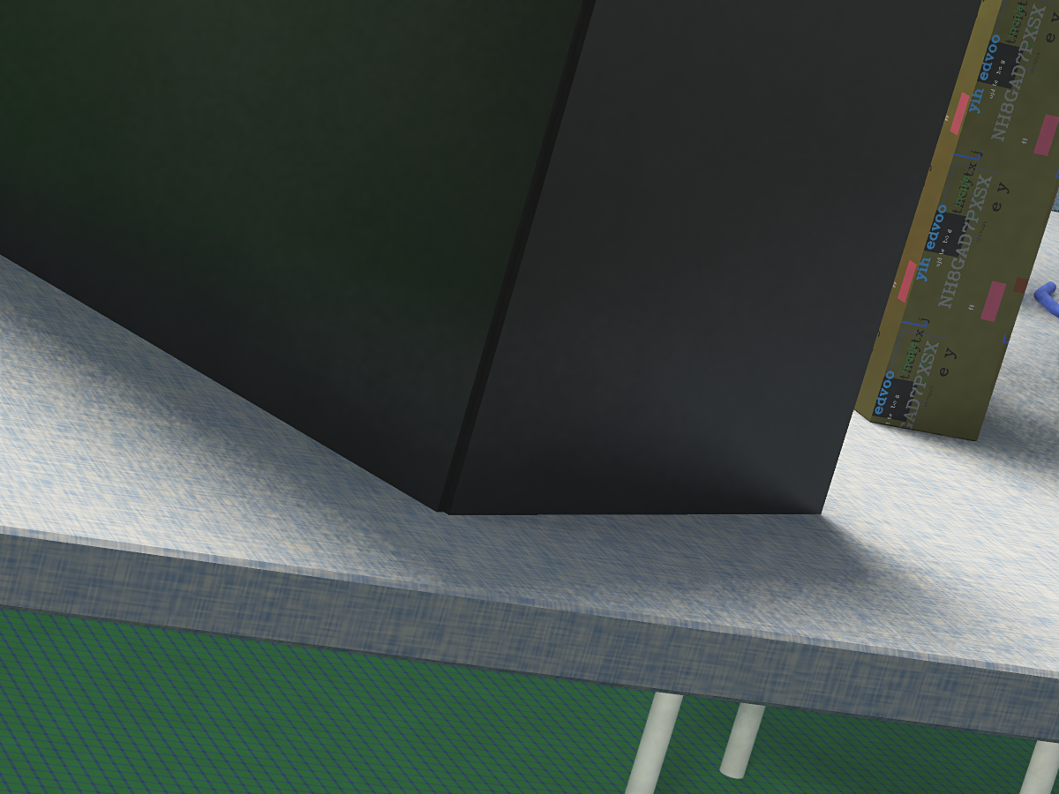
How much farther than the spot at <846, 632> is the spot at <1008, 355> from the camera in metres? -> The distance from the camera to the spot at <1008, 355> minus the distance to the spot at <846, 632> comes out to 0.57 meters.
In this picture, how far from the camera is the spot at <707, 295> in metres? -> The spot at <707, 295> has a depth from the camera of 1.29 meters.
How long would a straight line from the spot at <846, 632> to the spot at <456, 295> be in metres? -> Measured in 3D, the distance from the spot at <846, 632> to the spot at <456, 295> is 0.18 meters.
I want to know how far the spot at <308, 521> is from the camera. (in metres) -> The distance between the lens and the spot at <308, 521> is 1.19 meters.
Estimate the camera's range to the spot at <168, 574>. (in metres) -> The photo places the spot at <168, 574> at a depth of 1.12 meters.
